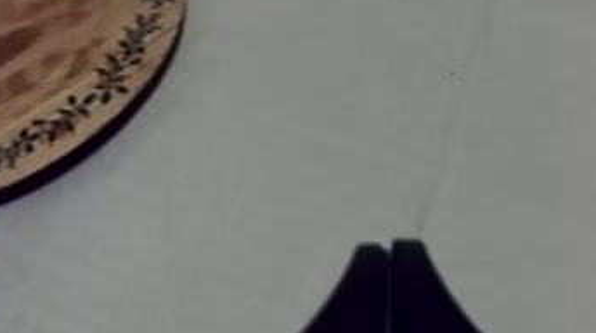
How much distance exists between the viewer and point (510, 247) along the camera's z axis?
31.7 cm

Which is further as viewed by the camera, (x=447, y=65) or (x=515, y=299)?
(x=447, y=65)

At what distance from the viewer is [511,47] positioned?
0.41 m

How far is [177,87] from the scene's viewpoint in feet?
1.19

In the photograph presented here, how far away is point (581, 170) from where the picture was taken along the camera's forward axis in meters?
0.35

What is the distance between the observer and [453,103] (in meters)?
0.37

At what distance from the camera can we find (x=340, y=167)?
0.34 m

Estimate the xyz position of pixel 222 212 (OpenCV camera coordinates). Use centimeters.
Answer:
(-3.5, 2.2, 31.5)

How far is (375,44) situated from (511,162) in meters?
0.11

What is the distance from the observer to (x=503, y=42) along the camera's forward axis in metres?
0.41

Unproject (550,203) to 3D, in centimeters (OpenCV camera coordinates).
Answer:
(13.1, 2.1, 33.5)

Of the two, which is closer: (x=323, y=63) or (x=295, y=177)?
(x=295, y=177)

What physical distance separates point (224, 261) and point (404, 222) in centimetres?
8.8

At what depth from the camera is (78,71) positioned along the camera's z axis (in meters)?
0.35

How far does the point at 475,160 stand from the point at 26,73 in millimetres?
250

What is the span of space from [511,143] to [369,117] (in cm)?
8.1

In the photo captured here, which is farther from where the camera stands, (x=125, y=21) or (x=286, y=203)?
(x=125, y=21)
